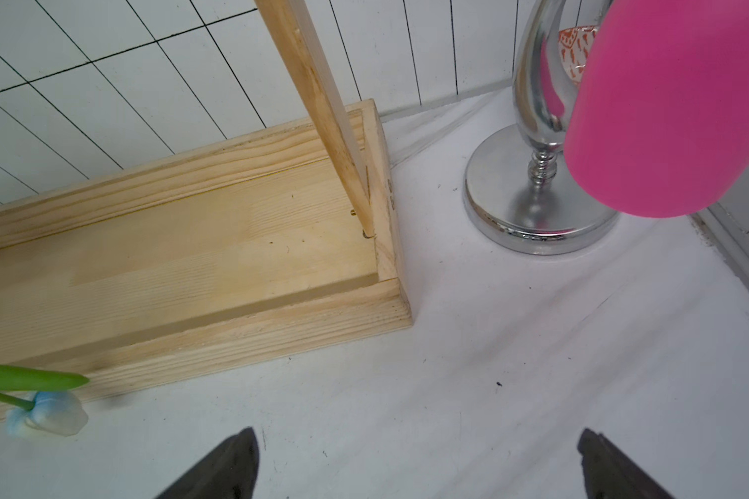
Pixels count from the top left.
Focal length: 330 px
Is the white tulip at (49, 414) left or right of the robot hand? left
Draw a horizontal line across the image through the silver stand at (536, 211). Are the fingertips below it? Yes
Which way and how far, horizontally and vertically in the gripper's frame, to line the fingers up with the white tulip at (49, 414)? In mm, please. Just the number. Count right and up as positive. -272, -115
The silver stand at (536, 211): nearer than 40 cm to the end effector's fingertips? Yes
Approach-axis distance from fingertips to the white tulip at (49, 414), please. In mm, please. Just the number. 109
